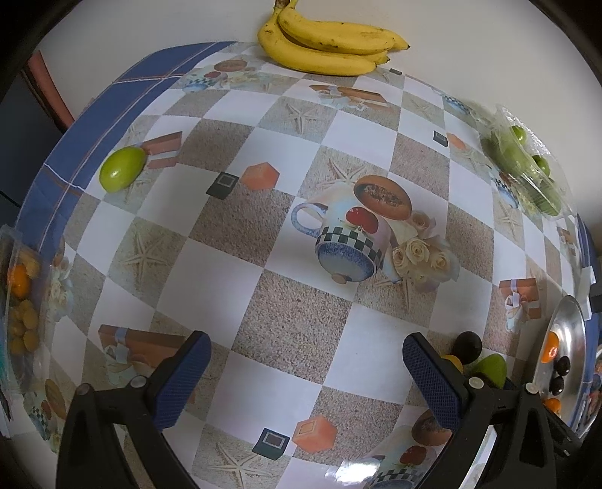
which is deeper point [195, 328] or point [281, 159] point [281, 159]
i need the depth for point [129, 339]
Use inches. 5.4
Calculate the distance from point [129, 339] to point [444, 332]. Use inches. 9.9
Say the depth of point [306, 383]. Use inches. 5.6
what depth is point [444, 332] at
Use inches. 6.2
